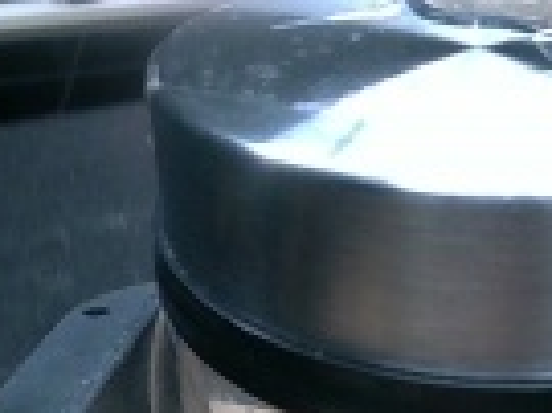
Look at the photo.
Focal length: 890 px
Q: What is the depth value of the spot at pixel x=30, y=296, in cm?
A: About 20.4 cm
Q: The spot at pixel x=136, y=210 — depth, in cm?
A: About 25.2 cm
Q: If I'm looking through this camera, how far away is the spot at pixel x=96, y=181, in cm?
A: About 27.9 cm
